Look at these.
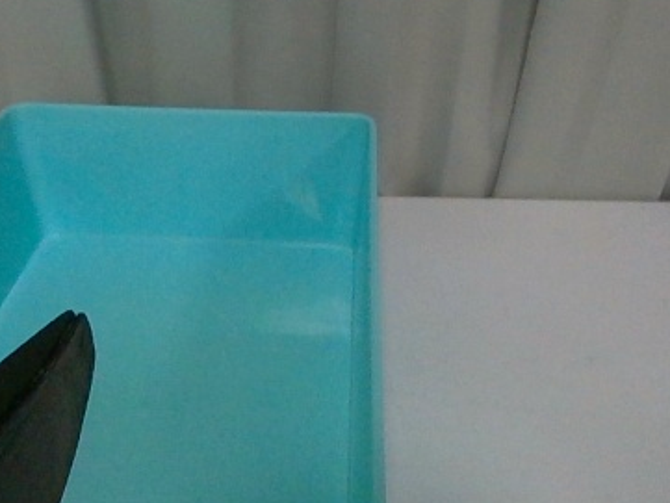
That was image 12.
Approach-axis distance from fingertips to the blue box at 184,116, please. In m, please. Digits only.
0.344
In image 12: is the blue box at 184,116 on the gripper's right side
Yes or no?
No.
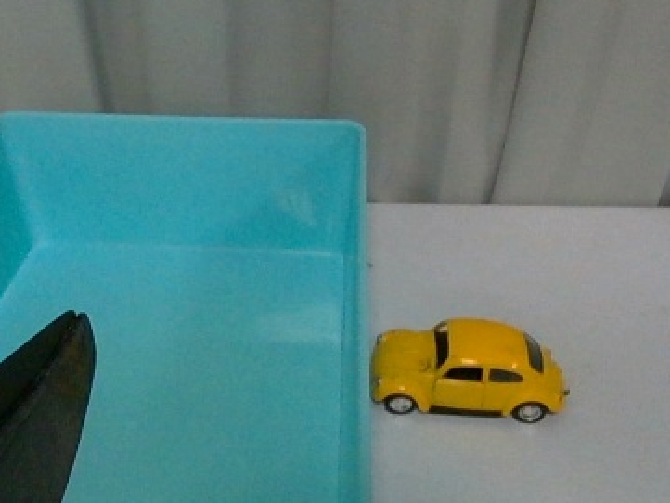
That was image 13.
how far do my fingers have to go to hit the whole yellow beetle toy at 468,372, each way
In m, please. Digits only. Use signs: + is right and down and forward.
(0.072, 0.218, 0.201)
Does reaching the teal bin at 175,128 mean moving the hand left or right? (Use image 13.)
left
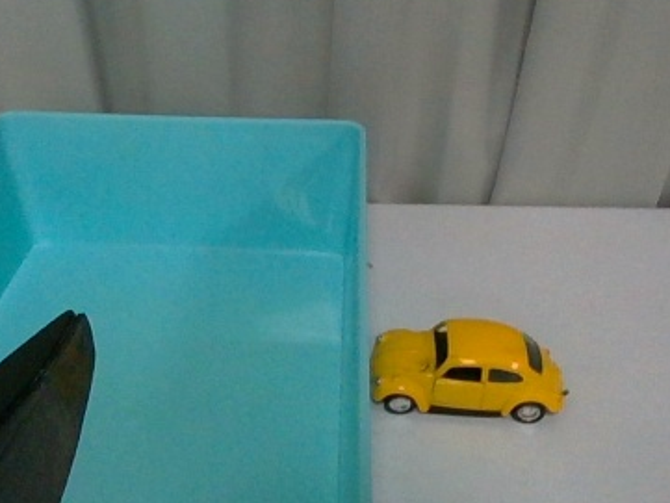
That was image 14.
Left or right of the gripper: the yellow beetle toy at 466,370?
right
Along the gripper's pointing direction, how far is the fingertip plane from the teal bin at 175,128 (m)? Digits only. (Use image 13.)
0.340
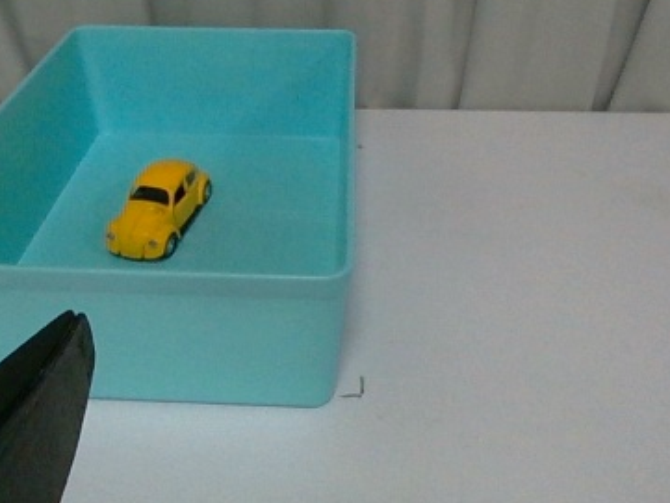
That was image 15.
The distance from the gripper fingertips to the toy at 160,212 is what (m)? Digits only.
0.417
